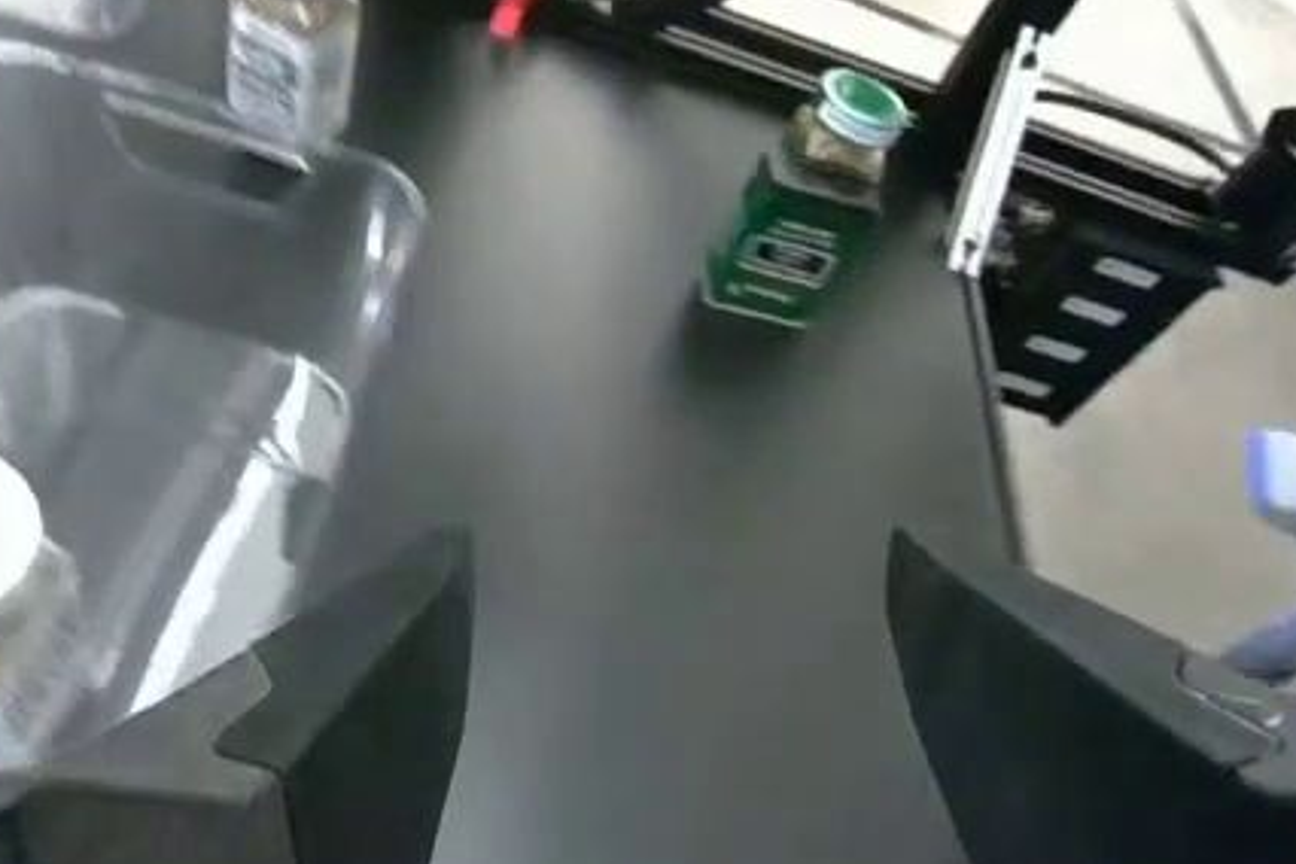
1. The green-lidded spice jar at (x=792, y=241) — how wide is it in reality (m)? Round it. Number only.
0.06
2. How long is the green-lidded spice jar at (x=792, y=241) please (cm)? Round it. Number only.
13
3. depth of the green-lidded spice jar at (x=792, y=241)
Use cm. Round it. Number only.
47
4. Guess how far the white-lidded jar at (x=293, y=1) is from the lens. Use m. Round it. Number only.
0.41
